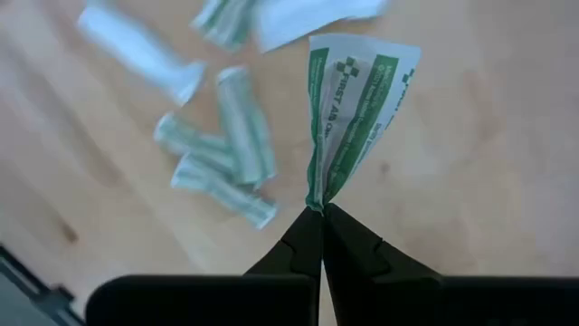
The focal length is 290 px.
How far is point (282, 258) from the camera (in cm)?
6.4
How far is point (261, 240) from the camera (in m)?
0.262
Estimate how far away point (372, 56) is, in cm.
8.2
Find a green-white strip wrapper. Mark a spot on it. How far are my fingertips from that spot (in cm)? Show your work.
Where the fingertips would meet: at (319, 214), depth ≈ 10.9 cm
Green-white strip wrapper: at (195, 177), depth ≈ 24.2 cm
Ahead = object depth - fingertip depth = 24.2 - 10.9 = 13.3 cm
Right of the fingertips ≈ -8.9 cm
Down from the fingertips ≈ -0.8 cm
Straight-line distance = √(ahead² + right² + down²) = √(13.3² + (-8.9)² + (-0.8)²) = 16.0 cm
